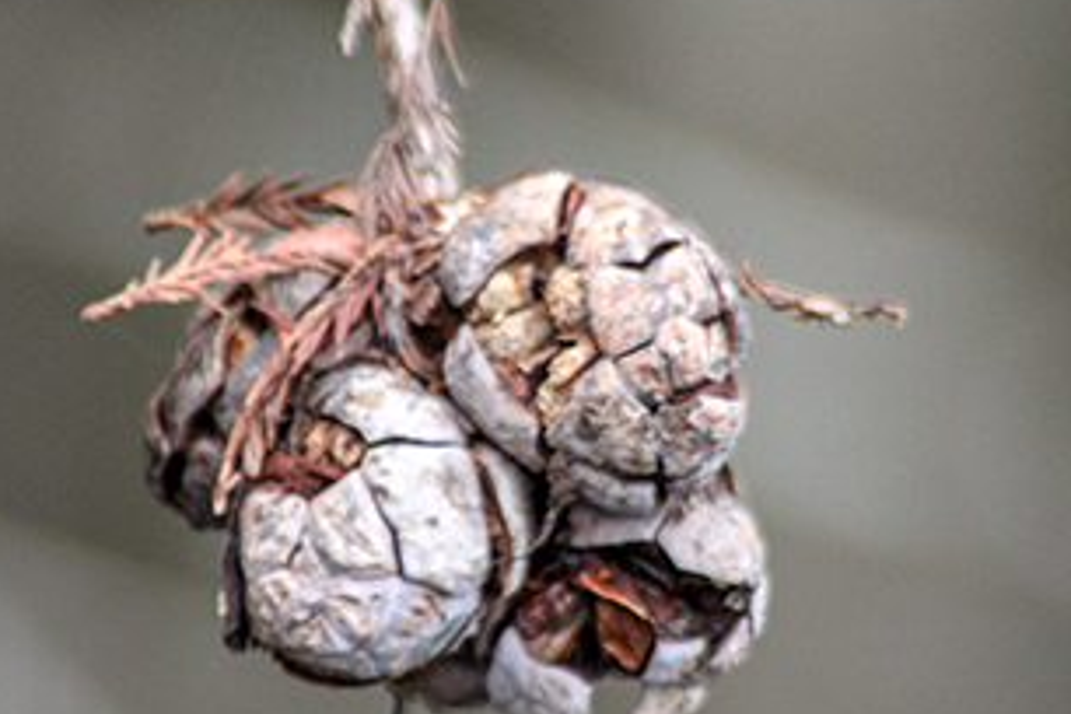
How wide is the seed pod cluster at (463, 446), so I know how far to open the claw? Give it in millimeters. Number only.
49
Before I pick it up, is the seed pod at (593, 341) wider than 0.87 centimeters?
Yes
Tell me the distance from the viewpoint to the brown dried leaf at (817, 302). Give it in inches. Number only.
5.7
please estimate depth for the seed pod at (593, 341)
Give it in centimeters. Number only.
13.3
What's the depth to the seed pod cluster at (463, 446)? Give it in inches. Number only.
5.4
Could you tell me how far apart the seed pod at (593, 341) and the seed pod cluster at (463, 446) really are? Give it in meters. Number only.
0.012
